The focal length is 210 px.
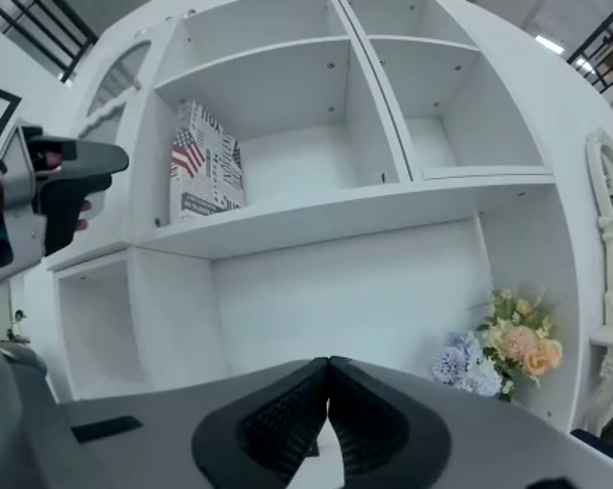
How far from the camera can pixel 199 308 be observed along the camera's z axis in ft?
1.363

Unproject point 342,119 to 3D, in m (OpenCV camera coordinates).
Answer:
(0.091, -0.336, 0.516)

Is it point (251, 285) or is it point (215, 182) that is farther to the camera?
point (251, 285)

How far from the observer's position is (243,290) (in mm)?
488

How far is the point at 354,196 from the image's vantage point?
0.246m

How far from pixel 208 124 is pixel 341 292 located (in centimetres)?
45.2

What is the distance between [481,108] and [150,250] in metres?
0.713

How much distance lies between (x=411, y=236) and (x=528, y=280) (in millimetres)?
281

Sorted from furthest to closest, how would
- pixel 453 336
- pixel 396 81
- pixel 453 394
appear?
1. pixel 396 81
2. pixel 453 336
3. pixel 453 394

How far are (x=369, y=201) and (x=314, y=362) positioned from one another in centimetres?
21.1

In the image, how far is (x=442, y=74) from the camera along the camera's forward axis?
1.166 ft

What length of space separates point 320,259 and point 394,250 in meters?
0.175

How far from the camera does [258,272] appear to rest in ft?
1.609

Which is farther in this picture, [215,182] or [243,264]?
[243,264]

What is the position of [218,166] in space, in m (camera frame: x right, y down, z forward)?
(-0.175, -0.153, 0.394)

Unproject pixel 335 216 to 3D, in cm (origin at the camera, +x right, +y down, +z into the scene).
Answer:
(4.3, -4.1, 30.7)

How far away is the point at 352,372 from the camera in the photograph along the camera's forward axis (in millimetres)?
85

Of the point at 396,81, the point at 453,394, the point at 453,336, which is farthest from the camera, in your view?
the point at 396,81

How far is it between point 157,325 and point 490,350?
586 millimetres

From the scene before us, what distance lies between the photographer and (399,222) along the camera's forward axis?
40.0cm

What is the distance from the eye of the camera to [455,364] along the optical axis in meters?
0.277

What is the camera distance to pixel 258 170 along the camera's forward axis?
53.9cm

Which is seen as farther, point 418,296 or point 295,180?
point 295,180
